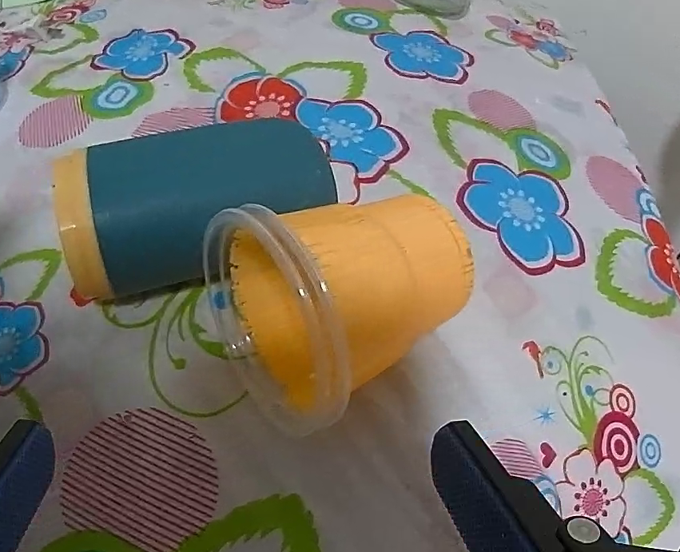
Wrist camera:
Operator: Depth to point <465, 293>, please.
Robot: ~180 mm.
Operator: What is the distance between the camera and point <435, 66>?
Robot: ~353 mm.
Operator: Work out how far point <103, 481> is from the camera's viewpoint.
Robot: ~152 mm.
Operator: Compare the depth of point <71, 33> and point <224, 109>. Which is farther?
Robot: Point <71, 33>.
